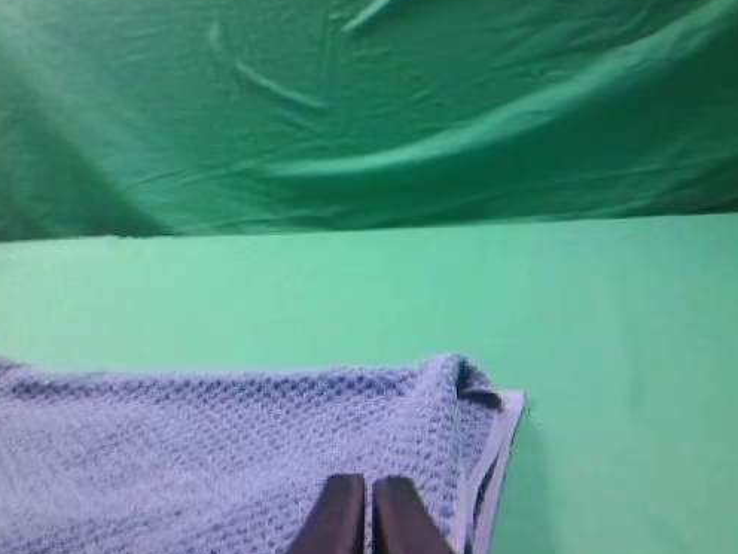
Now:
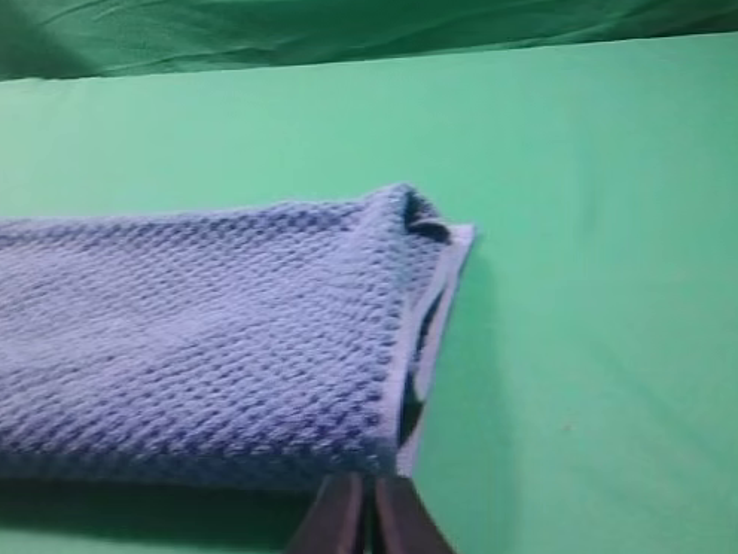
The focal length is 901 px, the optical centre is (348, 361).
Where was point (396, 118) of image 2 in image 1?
[446, 285]
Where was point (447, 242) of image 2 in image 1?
[498, 409]
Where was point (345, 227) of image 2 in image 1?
[401, 391]
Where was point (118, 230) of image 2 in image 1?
[187, 385]
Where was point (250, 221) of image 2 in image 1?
[311, 382]
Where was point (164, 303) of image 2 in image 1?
[228, 458]
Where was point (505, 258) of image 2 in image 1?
[551, 425]
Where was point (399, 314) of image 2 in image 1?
[456, 485]
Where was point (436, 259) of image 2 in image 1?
[489, 426]
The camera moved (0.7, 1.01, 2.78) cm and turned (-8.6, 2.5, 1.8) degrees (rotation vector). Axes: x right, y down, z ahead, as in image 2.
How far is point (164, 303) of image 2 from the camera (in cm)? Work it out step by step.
In image 1: (228, 458)
Lens distortion: small
Corrected for the turn = (228, 458) rotated by (8.6, -2.5, -1.8) degrees = (189, 327)
Parallax in x = 189 − 164 = 25 px
Pixels from centre = 189 − 348 = -159 px
Depth = (focal length × move right − pixels from centre × move ahead) / parallax = (901 × 0.7 − (-159) × 2.78) / 25 = (630.7 − (-442.02)) / 25 = 1072.72 / 25 = 42.9 cm
